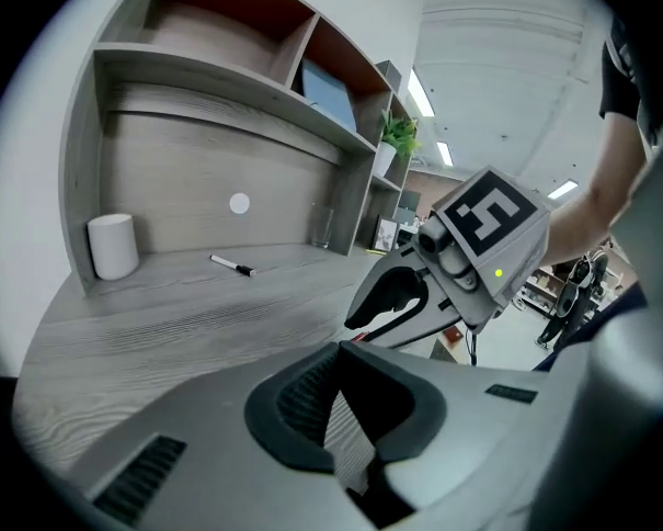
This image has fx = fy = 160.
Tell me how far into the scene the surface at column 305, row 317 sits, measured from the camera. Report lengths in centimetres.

23 cm

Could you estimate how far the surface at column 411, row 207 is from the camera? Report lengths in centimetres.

241 cm

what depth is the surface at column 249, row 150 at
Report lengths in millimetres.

303 mm

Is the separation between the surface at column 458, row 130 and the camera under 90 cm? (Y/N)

N

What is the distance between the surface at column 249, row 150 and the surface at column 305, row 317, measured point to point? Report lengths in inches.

15 in

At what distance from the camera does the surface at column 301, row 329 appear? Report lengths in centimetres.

21 cm

